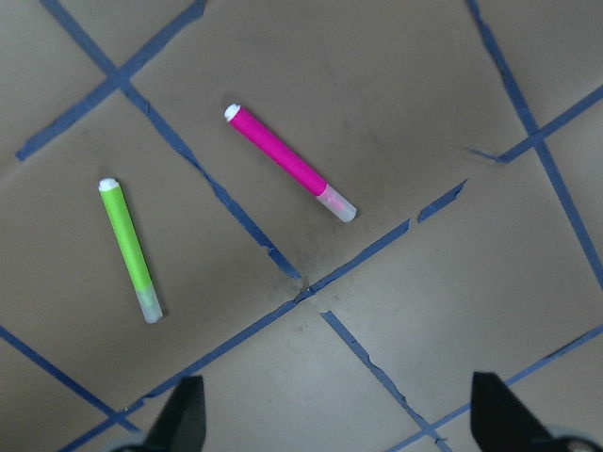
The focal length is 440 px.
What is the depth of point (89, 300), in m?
0.384
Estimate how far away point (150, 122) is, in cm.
33.0
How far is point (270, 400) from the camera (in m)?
0.452
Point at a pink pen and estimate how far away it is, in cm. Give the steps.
Position in the image: (239, 118)
Endpoints: (228, 108), (353, 218)
Size in the image = sqrt((353 - 228)^2 + (218 - 108)^2) = 167 px
True size: about 13.3 cm
Depth = focal length * true size / size in the image = 440 * 13.3 / 167 = 35.0 cm
